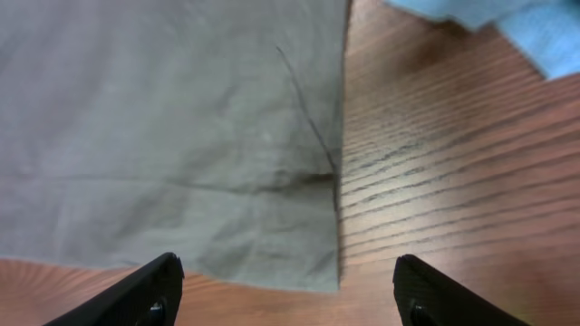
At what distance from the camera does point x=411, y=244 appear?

~17.7 centimeters.

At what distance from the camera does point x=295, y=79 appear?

~14.9 centimeters.

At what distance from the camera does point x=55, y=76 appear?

~19.4 centimeters.

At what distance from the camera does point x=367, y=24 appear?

~12.8 centimeters.

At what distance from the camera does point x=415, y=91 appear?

~13.5 centimeters.

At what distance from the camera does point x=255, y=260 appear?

~22.5 centimeters.

